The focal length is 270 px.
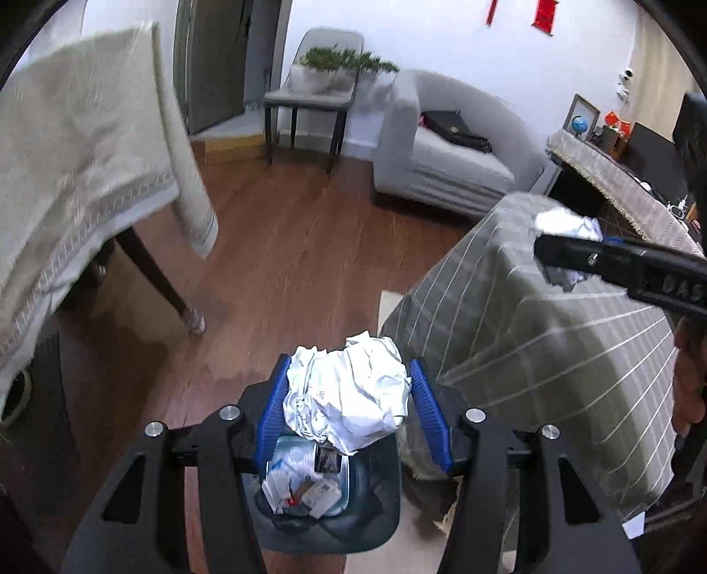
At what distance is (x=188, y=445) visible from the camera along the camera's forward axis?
0.06 m

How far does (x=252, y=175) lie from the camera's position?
49.24 inches

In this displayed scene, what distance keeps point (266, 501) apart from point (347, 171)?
1.48 m

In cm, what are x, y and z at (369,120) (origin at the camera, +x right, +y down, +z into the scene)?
(11.1, -102.6, 138.8)

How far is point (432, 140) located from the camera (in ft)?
3.19

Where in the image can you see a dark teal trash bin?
(376,507)

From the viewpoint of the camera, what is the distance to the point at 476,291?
10.17 inches

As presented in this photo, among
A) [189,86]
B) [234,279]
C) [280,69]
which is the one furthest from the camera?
[189,86]

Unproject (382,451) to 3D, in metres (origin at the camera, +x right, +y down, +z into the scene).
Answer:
(0.048, 0.243, 0.360)

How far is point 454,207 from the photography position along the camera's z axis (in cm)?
108.8

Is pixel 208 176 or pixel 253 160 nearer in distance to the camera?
pixel 208 176

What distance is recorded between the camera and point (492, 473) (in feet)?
0.15

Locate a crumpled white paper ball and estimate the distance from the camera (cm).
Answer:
(350, 397), 9.5 cm

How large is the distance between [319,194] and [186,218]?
2.868ft

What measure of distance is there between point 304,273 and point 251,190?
595 millimetres

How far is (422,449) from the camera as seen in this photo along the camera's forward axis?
0.856 feet

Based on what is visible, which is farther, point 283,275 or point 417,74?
point 417,74

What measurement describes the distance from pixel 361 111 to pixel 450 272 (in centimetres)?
147.4

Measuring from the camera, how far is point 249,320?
71.6cm
